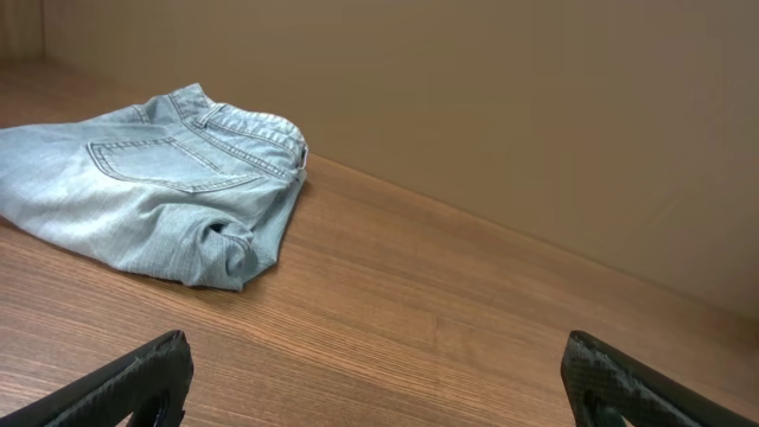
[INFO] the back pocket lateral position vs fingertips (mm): 221 left
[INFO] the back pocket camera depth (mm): 379
